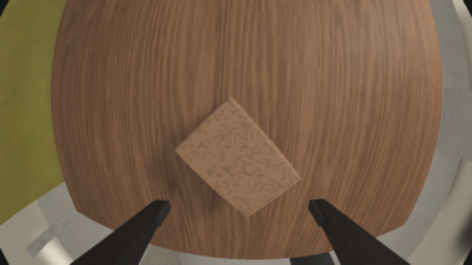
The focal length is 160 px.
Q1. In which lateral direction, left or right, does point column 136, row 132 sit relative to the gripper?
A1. Left

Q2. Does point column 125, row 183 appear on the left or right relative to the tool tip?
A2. Left

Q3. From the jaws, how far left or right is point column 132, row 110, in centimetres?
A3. Left 11.1 centimetres

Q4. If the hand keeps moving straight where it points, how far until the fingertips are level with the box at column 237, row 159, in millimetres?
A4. 30 millimetres

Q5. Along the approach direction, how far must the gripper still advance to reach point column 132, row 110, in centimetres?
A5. 6.8 centimetres

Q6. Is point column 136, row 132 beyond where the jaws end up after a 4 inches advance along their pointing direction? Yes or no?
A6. No

